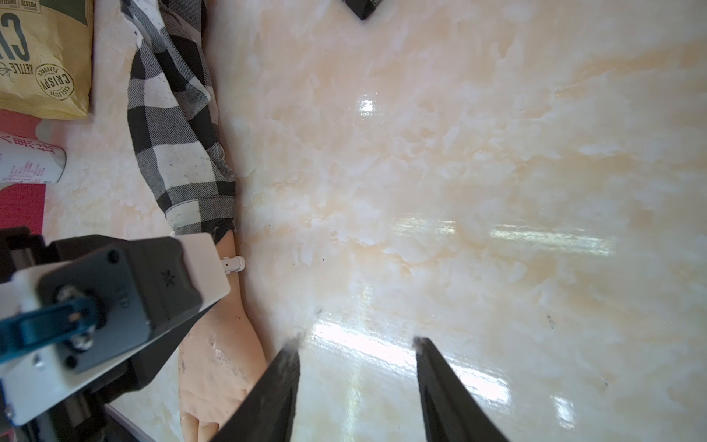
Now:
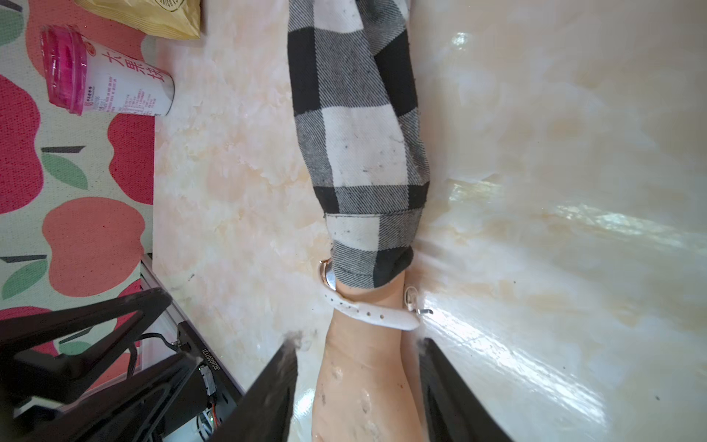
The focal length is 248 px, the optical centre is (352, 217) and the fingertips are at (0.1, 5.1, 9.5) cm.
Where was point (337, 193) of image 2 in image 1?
[168, 193]
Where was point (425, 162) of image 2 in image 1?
[227, 170]
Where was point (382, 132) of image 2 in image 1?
[195, 155]
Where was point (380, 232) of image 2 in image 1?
[200, 209]
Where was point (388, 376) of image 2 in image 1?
[226, 311]
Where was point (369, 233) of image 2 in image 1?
[192, 212]
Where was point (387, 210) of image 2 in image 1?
[202, 196]
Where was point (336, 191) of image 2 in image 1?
[167, 192]
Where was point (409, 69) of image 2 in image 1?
[212, 124]
